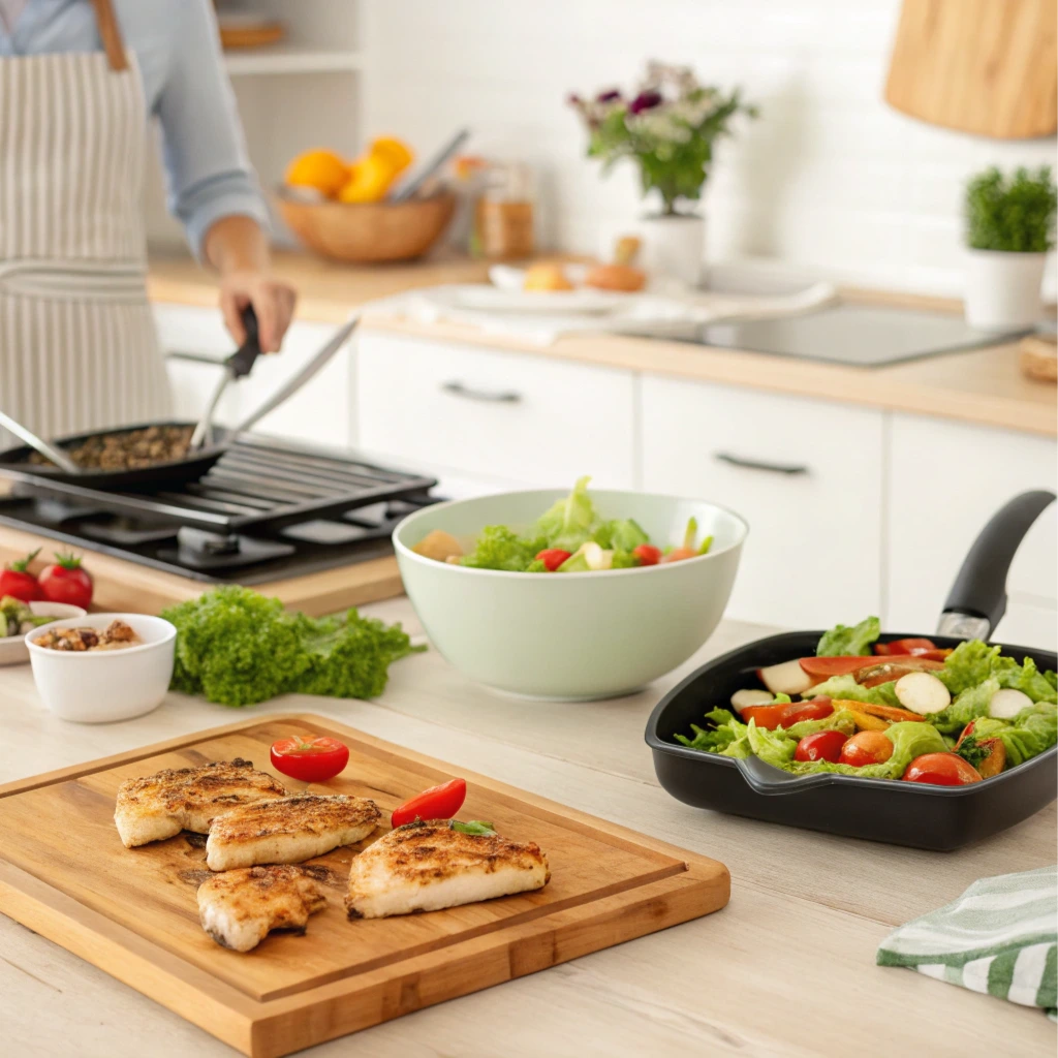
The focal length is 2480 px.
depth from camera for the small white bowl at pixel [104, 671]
1.66 m from the camera.
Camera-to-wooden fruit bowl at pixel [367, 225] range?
Looks like 3.68 m.
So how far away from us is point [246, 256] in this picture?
I'd say 2.65 m.
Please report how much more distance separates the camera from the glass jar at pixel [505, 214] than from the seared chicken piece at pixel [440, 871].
2.42 m behind.
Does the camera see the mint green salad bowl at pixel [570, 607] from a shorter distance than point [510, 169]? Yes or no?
Yes.
